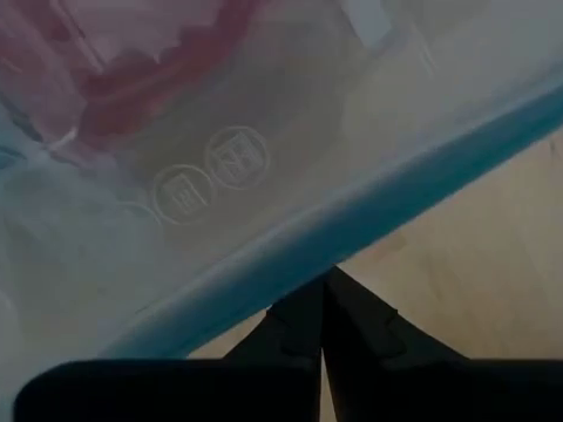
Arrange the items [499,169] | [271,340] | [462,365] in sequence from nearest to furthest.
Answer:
[462,365]
[271,340]
[499,169]

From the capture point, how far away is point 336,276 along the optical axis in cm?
9.3

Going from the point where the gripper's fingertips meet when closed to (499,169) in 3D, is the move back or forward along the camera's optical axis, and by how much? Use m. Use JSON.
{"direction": "forward", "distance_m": 0.035}

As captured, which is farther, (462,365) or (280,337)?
(280,337)

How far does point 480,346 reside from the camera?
0.537 ft

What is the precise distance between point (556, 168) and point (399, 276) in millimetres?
73

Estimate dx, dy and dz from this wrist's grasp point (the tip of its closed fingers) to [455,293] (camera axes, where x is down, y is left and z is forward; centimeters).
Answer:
(1.5, -6.0, 4.8)

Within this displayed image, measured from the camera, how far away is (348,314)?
0.244 ft

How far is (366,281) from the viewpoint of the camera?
0.154 metres

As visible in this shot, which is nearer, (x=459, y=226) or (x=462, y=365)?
(x=462, y=365)

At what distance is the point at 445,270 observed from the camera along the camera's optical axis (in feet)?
0.504

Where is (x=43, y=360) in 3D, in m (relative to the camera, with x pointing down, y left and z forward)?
(0.065, 0.103, 0.165)

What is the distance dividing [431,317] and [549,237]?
57 millimetres

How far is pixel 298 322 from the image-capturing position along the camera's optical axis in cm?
6.8

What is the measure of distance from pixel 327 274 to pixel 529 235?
105mm

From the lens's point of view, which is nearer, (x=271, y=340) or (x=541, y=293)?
(x=271, y=340)

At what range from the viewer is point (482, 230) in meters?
0.149

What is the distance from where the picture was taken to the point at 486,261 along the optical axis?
0.153 meters

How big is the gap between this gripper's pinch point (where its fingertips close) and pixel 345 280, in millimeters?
19

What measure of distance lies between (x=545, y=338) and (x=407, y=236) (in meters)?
0.082

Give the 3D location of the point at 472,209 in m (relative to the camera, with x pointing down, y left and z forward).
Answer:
(-0.001, -0.075, 0.147)

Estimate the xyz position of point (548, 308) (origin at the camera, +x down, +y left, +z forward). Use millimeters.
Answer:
(42, -115, 160)

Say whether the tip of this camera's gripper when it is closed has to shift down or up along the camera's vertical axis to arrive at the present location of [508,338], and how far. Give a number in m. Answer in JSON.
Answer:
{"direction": "down", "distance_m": 0.037}

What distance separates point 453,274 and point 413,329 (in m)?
0.100

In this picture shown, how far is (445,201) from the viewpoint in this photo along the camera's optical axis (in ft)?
0.481

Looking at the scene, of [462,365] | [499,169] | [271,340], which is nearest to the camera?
[462,365]

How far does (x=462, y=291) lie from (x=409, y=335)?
0.108 m
